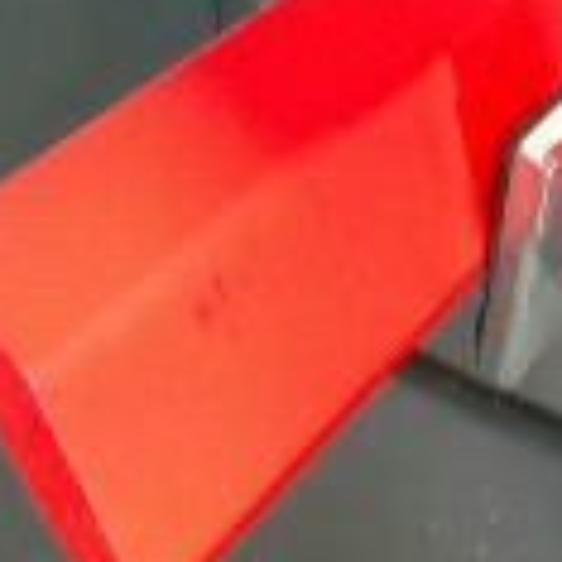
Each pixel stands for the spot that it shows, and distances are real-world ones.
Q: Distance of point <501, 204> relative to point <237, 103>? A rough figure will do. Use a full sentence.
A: Between point <237, 103> and point <501, 204>, the distance is 2 in.
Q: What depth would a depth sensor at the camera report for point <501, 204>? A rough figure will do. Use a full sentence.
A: The camera depth at point <501, 204> is 5 in.
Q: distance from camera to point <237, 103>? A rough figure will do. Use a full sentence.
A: The range from the camera to point <237, 103> is 5 in.
